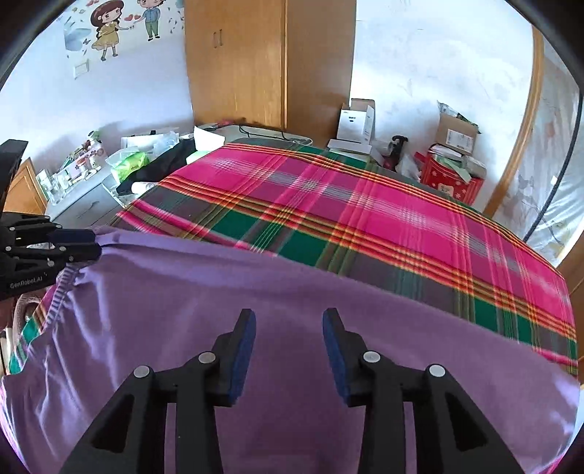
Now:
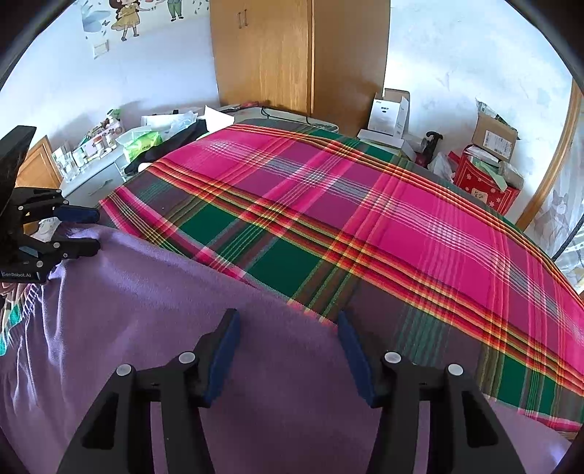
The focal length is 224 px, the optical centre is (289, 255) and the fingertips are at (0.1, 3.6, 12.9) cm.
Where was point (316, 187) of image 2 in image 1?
[313, 193]
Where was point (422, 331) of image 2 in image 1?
[406, 282]
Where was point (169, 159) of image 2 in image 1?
[181, 176]
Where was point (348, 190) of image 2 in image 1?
[337, 194]
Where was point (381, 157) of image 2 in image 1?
[357, 166]
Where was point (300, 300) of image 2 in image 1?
[320, 267]
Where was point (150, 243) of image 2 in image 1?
[189, 240]
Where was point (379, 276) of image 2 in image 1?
[370, 249]
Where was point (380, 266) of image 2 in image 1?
[369, 243]
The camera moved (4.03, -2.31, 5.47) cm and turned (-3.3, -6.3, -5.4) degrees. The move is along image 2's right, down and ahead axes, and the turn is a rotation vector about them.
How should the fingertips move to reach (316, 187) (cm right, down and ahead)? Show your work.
Match in image 1: (313, 193)
Lens distortion: small
With the camera's turn undone = (313, 193) rotated by (3.3, 6.3, 5.4) degrees = (346, 181)
Disparity in x = 346 - 316 = 30 px
Pixels from centre = 346 - 289 = 57 px
Depth = (focal length × move right - pixels from centre × move ahead) / disparity = (224 × 4.03 - 57 × 5.47) / 30 = (902.72 - 311.79) / 30 = 590.93 / 30 = 19.7 cm
Right of the camera ≈ 2.5 cm
Down from the camera ≈ -6.2 cm
From the fingertips = (right, down, depth) - fingertips = (2.5, -6.2, 19.7) - (0.1, 3.6, 12.9) = (2.4, -9.8, 6.8) cm
Is that point where the fingertips would close? no
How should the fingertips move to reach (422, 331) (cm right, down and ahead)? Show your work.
Match in image 1: (406, 282)
Lens distortion: too large to triangulate
Depth ≈ 11.7 cm
Right of the camera ≈ 8.4 cm
Down from the camera ≈ 4.8 cm
From the fingertips = (right, down, depth) - fingertips = (8.4, 4.8, 11.7) - (0.1, 3.6, 12.9) = (8.3, 1.2, -1.2) cm
Is that point where the fingertips would close? no
